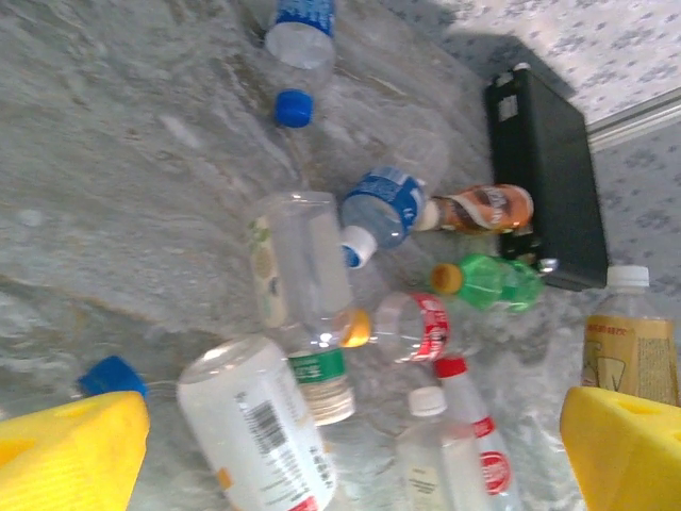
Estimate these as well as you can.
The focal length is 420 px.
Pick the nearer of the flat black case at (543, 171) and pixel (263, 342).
Looks like pixel (263, 342).
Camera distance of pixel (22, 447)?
Somewhere near 6.9 cm.
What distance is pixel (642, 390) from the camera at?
32.2 cm or so.
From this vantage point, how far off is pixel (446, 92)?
Somewhere near 55.2 cm.
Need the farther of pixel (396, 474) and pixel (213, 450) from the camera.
Pixel (396, 474) is deeper.
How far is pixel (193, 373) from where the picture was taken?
Maybe 24.3 cm.
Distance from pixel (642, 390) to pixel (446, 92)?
It's about 40.8 cm.
